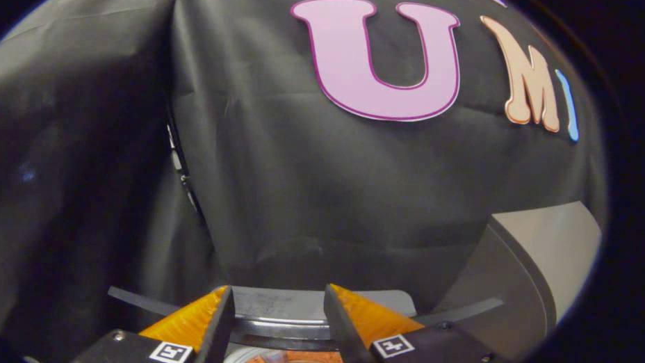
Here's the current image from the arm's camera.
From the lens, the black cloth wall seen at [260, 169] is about 44 cm away.
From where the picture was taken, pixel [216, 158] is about 36 cm away.
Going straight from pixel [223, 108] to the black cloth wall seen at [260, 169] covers 16 cm.
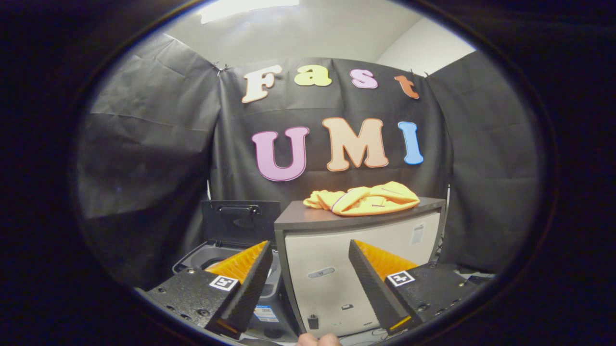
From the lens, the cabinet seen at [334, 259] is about 27 cm away.
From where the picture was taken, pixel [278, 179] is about 80 cm away.
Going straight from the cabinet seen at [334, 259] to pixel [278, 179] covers 61 cm.
